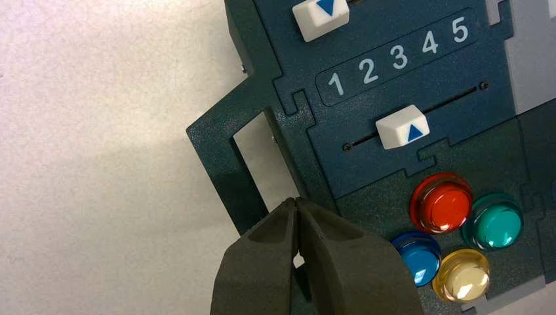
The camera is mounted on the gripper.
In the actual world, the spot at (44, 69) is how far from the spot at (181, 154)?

4.0 inches

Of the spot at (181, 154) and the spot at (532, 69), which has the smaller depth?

the spot at (532, 69)

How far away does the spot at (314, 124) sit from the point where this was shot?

5.0 inches

